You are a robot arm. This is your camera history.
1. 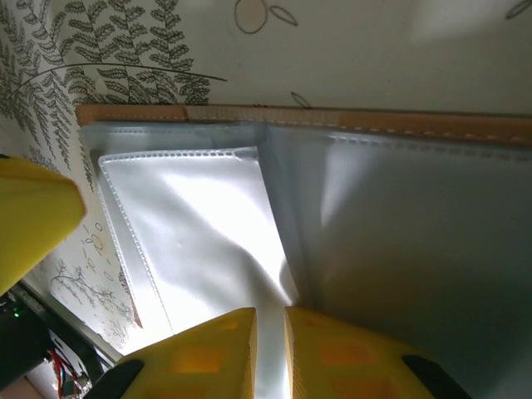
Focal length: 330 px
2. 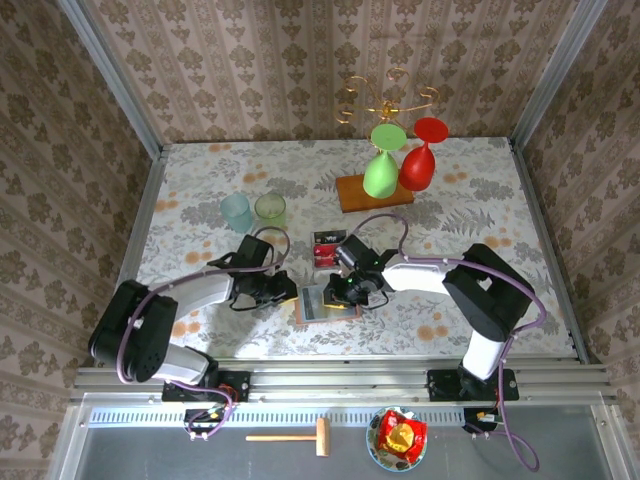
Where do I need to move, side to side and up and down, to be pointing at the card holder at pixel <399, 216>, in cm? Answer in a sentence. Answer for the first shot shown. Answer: To center the card holder at pixel <399, 216> on the tool axis, the gripper moves 2.5cm right and 4.1cm up.
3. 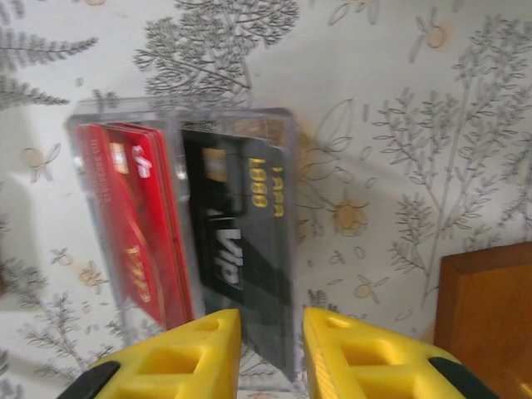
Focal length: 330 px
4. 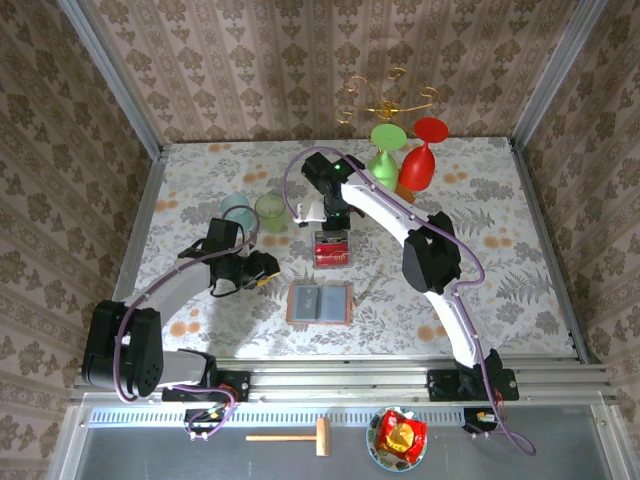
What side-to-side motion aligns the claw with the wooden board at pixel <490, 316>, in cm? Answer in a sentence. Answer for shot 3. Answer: Centering the tool tip on the wooden board at pixel <490, 316> calls for a sideways translation of 12.3cm right.
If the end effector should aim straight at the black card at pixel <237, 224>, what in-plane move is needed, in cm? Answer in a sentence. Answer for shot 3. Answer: To face the black card at pixel <237, 224> head-on, the hand should translate 1.1cm left and 1.9cm up.
